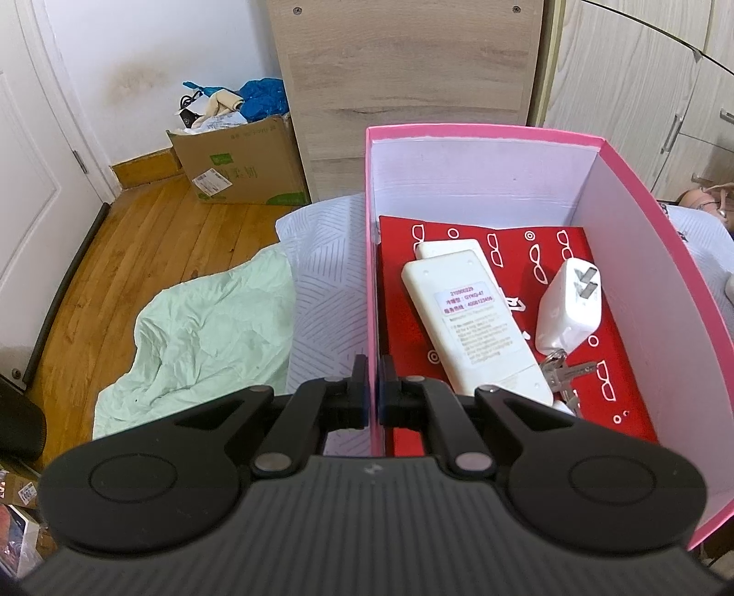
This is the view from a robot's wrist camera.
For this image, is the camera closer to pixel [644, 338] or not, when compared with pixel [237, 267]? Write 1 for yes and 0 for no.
1
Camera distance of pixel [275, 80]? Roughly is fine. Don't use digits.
seven hundred sixty millimetres
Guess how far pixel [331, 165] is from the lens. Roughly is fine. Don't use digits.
six hundred seventy-six millimetres
